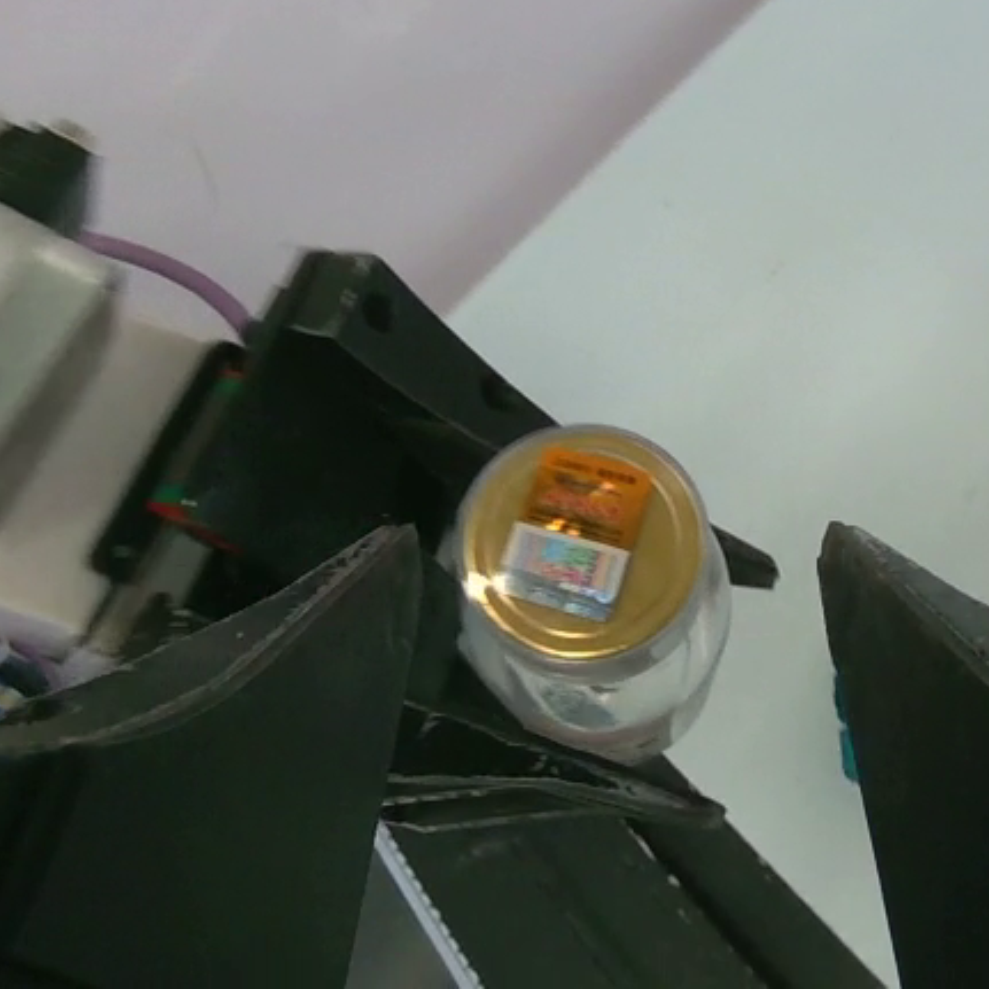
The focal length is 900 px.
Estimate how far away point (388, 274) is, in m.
0.18
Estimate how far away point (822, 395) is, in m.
0.61
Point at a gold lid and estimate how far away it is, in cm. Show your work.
Position in the image: (664, 565)
Edge pixels: (460, 543), (703, 543)
Size in pixels = 703 - 460 = 243 px
True size ≈ 3.9 cm
Distance = focal length * true size / size in pixels = 900 * 3.9 / 243 = 14.4 cm
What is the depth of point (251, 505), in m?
0.17
